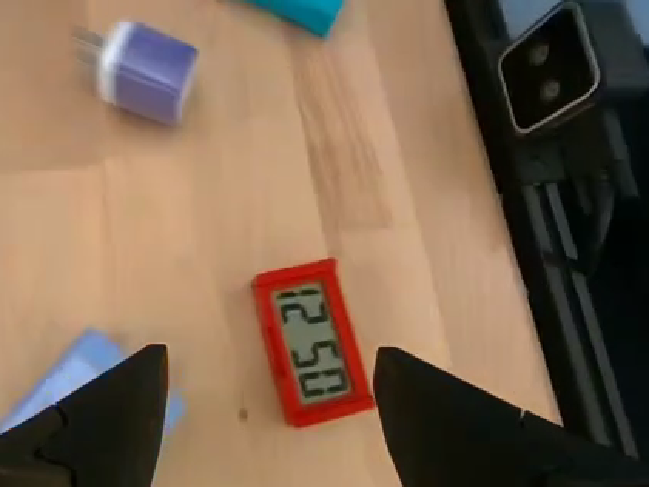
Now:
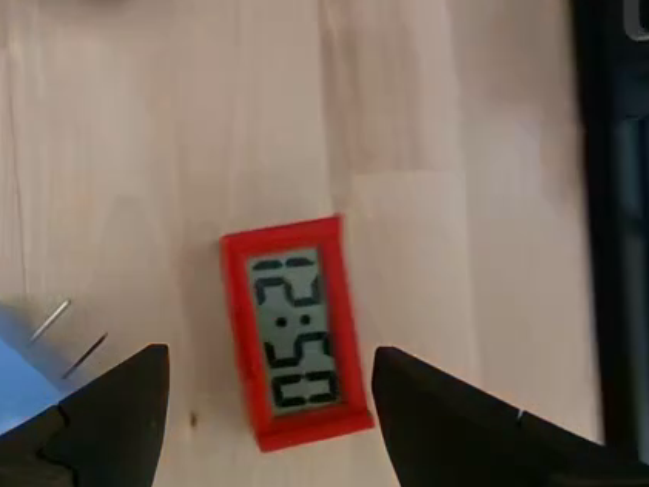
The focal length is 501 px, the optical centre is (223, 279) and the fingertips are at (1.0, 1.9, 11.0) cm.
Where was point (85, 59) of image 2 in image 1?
[153, 170]
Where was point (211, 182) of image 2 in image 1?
[241, 243]
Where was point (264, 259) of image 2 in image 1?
[284, 291]
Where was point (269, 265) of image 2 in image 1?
[288, 295]
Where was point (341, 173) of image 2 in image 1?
[331, 233]
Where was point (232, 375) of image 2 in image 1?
[268, 374]
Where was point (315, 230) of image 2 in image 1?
[317, 269]
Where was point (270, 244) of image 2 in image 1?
[287, 280]
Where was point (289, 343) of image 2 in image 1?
[308, 349]
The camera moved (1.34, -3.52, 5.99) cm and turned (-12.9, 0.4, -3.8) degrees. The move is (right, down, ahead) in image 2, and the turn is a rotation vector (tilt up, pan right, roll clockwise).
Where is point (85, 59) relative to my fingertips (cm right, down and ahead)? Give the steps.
Same point in image 1: (153, 170)
Lens distortion: small
Corrected for the turn = (153, 170) rotated by (12.9, -0.4, 3.8) degrees = (156, 38)
Parallax in x = 156 - 85 = 71 px
Pixels from centre = 156 - 223 = -67 px
Depth = (focal length * move right - pixels from centre * move ahead) / parallax = (501 * 1.34 - (-67) * 5.99) / 71 = (671.34 - (-401.33)) / 71 = 1072.67 / 71 = 15.1 cm
Right of the camera = (x - centre x) * depth / focal length = (85 - 223) * 15.1 / 501 = -4.2 cm
Down from the camera = (y - centre y) * depth / focal length = (59 - 279) * 15.1 / 501 = -6.6 cm
Offset = (right, down, depth) - fingertips = (-4.2, -6.6, 15.1) - (1.0, 1.9, 11.0) = (-5.2, -8.5, 4.1) cm
Between the fingers? no
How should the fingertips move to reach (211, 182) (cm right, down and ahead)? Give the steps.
Same point in image 1: (241, 243)
Lens distortion: small
Corrected for the turn = (241, 243) rotated by (12.9, -0.4, 3.8) degrees = (244, 127)
Parallax in y = 127 - 182 = -55 px
Pixels from centre = 127 - 279 = -152 px
Depth = (focal length * move down - pixels from centre * move ahead) / parallax = (501 * (-3.52) - (-152) * 5.99) / (-55) = (-1763.52 - (-910.48)) / (-55) = -853.04 / (-55) = 15.5 cm
Right of the camera = (x - centre x) * depth / focal length = (211 - 223) * 15.5 / 501 = -0.4 cm
Down from the camera = (y - centre y) * depth / focal length = (182 - 279) * 15.5 / 501 = -3.0 cm
Offset = (right, down, depth) - fingertips = (-0.4, -3.0, 15.5) - (1.0, 1.9, 11.0) = (-1.4, -4.9, 4.5) cm
Between the fingers? no
